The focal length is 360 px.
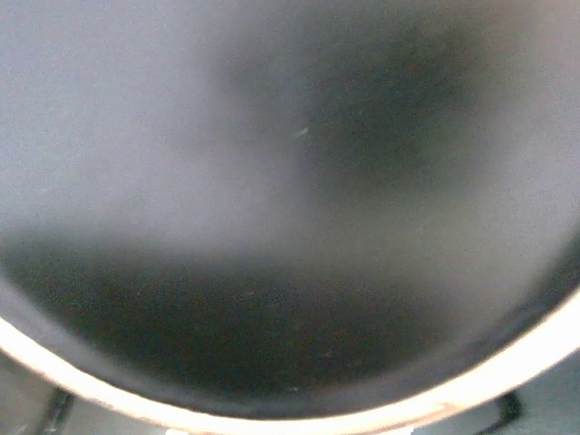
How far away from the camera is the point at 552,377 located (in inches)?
2.12

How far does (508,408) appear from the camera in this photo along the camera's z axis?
0.065 m

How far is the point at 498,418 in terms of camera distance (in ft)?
0.227

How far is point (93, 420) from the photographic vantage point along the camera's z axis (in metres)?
0.075

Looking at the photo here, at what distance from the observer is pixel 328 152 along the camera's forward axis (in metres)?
0.061
